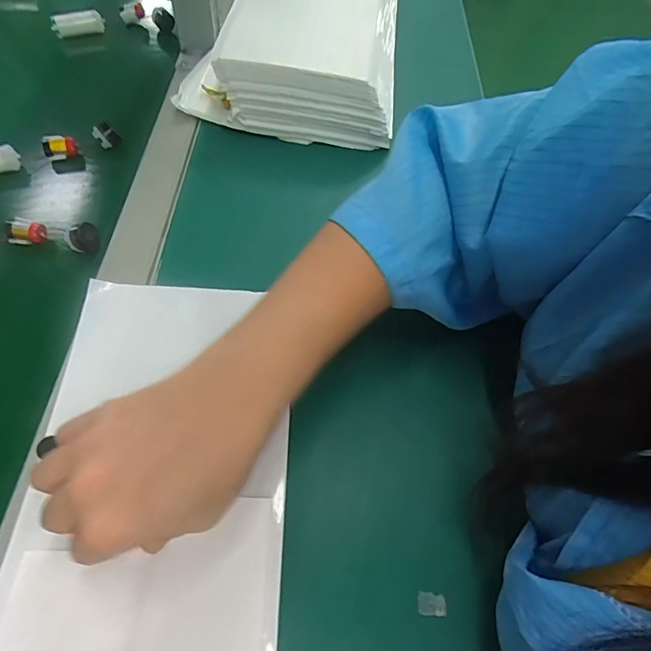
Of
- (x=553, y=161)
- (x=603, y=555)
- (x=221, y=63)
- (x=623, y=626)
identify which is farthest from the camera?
(x=221, y=63)

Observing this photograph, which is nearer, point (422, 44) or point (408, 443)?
point (408, 443)

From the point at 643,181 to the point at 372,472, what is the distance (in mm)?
235

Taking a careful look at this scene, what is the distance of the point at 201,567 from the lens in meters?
0.26

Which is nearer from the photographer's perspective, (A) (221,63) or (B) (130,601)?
(B) (130,601)

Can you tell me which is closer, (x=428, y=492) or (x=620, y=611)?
(x=620, y=611)

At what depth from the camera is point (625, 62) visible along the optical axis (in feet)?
0.73

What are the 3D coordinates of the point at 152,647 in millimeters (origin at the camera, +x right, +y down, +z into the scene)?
(-89, 166, 233)

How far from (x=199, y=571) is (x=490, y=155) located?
278 millimetres

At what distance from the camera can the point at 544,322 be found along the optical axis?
0.26 meters

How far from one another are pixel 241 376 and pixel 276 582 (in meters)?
0.12

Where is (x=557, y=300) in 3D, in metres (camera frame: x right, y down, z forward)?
(0.124, -0.013, 0.245)

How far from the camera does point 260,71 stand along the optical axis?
1.330 ft

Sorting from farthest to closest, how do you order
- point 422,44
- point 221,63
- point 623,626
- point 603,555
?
point 422,44 > point 221,63 > point 603,555 > point 623,626

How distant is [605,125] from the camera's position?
0.675 ft

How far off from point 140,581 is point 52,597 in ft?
0.14

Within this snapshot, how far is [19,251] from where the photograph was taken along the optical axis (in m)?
0.37

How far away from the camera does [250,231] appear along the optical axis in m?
0.45

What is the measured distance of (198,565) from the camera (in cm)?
25.5

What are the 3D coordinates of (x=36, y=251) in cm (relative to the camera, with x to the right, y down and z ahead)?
(-23.4, -6.0, 37.0)

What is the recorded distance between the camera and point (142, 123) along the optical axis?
763 millimetres

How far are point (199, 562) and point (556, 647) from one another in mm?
181

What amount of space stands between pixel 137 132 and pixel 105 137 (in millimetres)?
402
